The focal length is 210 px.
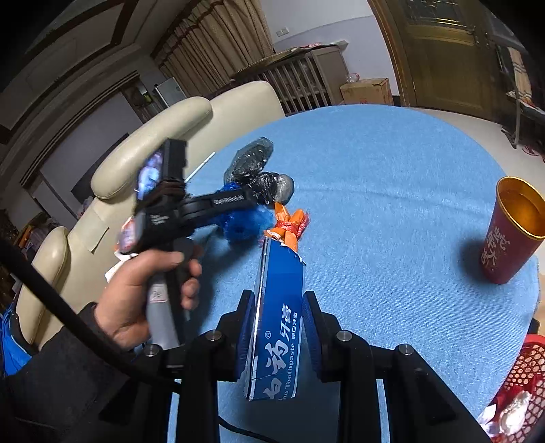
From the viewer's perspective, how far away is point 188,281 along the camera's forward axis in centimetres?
18.8

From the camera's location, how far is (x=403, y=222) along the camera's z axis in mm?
203

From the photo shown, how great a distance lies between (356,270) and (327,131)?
0.368 metres

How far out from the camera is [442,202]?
19.2cm

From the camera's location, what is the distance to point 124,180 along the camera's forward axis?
0.493 m

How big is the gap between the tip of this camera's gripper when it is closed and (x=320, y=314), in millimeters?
40

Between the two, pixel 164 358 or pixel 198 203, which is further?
pixel 198 203

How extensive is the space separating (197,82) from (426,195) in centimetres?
410.0

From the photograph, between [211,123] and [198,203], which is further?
[211,123]

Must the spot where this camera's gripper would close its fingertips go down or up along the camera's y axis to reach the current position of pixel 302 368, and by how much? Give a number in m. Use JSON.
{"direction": "down", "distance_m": 0.074}

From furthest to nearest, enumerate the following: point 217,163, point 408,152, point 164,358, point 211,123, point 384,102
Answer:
point 384,102
point 211,123
point 217,163
point 408,152
point 164,358

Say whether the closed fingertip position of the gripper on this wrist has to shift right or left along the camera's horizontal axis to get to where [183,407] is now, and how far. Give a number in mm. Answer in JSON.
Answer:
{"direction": "left", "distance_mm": 27}

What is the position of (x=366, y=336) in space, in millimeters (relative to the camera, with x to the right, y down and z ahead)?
(77, 81, 151)

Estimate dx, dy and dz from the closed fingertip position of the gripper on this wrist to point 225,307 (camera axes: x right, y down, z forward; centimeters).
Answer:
(-5.9, 4.2, 10.5)

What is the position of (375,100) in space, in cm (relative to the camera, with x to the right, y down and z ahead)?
(94.2, -131.2, 148.3)

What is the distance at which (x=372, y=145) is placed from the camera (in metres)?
0.324

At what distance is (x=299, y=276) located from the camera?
0.396 feet

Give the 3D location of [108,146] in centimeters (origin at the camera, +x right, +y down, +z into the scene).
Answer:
(-301.8, -169.2, 260.5)

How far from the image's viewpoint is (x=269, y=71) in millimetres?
1599

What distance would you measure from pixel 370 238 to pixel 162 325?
8.79 inches

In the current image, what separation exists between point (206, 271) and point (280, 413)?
0.212 m

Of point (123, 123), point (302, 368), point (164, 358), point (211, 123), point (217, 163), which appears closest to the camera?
point (164, 358)

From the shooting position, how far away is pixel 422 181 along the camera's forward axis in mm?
225

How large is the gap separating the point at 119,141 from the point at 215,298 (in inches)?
161.59

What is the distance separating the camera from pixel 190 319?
24.2 cm

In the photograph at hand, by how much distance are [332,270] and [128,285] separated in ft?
0.627
